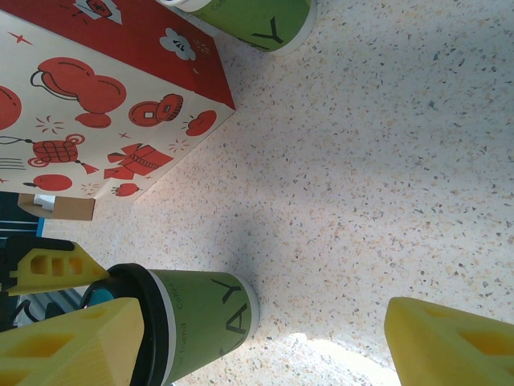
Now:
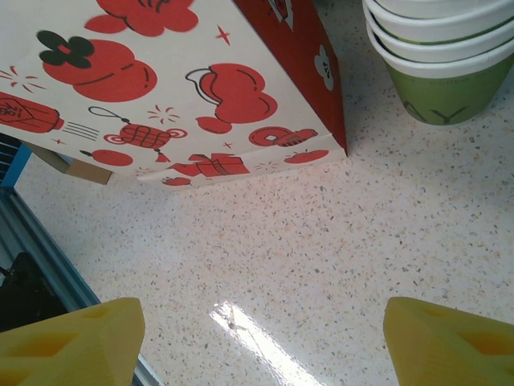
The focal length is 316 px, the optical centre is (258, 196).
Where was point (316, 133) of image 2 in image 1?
[181, 96]
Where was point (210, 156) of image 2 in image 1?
[123, 152]
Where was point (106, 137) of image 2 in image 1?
[30, 162]
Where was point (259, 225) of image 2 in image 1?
[191, 198]
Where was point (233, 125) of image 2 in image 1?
[107, 114]
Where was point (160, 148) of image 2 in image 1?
[78, 158]
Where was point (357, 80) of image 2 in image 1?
[229, 46]
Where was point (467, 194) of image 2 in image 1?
[322, 93]
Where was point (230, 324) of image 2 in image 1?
hidden
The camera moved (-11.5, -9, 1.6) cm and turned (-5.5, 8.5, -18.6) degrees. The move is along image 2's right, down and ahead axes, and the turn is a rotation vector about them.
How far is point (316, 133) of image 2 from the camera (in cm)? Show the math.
Match in image 1: (181, 96)
Lens distortion: small
Without the rotation = (181, 96) rotated by (5.5, -8.5, 18.6) degrees = (171, 28)
Parallax in x = 171 − 316 = -145 px
Pixels from centre = 171 − 258 = -87 px
Depth = (focal length × move right − pixels from centre × move ahead) / parallax = (316 × (-11.5) − (-87) × 1.6) / (-145) = (-3634 − (-139.2)) / (-145) = -3494.8 / (-145) = 24.1 cm
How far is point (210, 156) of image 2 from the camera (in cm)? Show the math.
Match in image 1: (123, 152)
Lens distortion: small
Without the rotation = (123, 152) rotated by (5.5, -8.5, 18.6) degrees = (89, 63)
Parallax in x = 89 − 210 = -121 px
Pixels from centre = 89 − 258 = -169 px
Depth = (focal length × move right − pixels from centre × move ahead) / parallax = (316 × (-11.5) − (-169) × 1.6) / (-121) = (-3634 − (-270.4)) / (-121) = -3363.6 / (-121) = 27.8 cm
